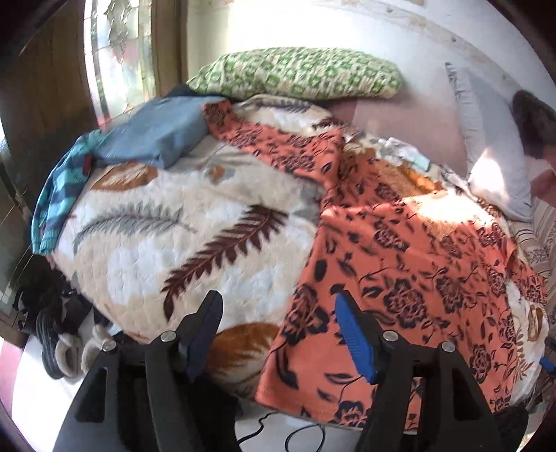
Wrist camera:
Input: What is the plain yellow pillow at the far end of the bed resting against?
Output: The long pillow there is green and patterned, not plain yellow.
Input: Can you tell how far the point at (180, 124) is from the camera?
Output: 37.9 cm
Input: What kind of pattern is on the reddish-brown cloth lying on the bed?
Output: It has a dark floral or leafy print scattered across it.
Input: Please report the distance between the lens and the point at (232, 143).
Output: 43.4 cm
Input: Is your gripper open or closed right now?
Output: My gripper is open, with a gap between its black fingers.
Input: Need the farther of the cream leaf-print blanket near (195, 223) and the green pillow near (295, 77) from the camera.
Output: the green pillow
